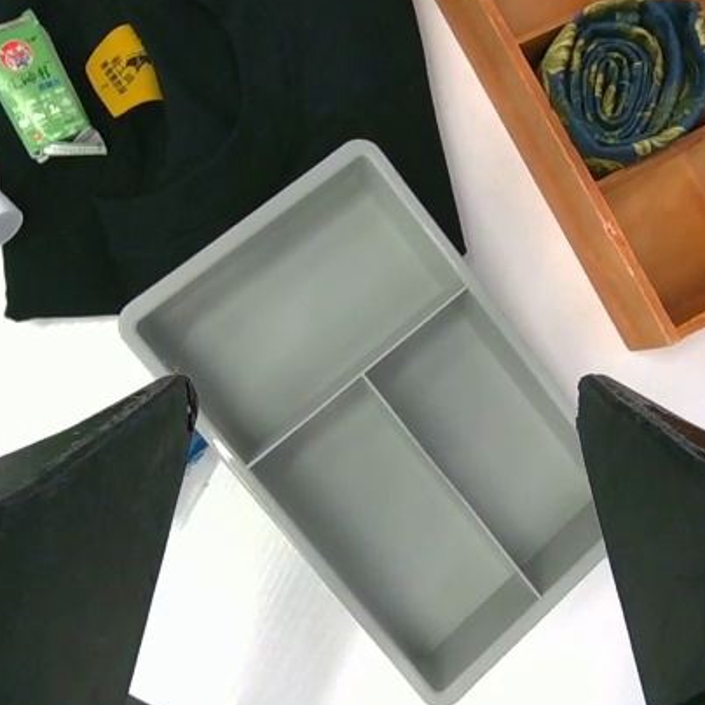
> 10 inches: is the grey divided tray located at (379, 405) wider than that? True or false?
false
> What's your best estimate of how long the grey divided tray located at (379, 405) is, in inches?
It's about 9.1 inches long.
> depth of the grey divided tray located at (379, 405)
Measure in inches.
I'd say 13.9 inches.
